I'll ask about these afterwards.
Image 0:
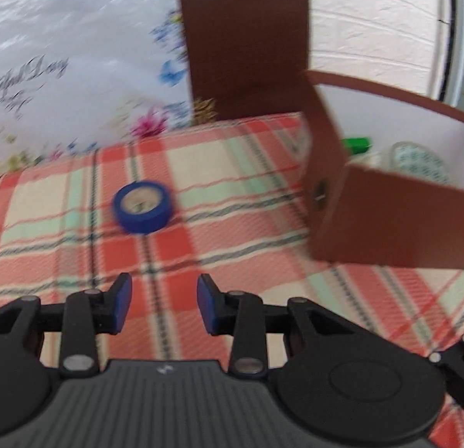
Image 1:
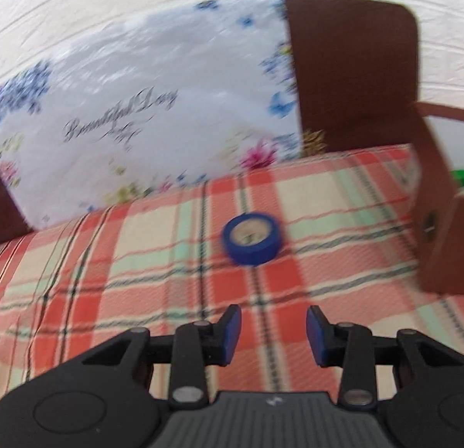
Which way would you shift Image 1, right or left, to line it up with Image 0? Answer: left
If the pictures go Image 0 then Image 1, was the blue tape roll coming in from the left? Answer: yes
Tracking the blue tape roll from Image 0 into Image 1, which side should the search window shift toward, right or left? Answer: right
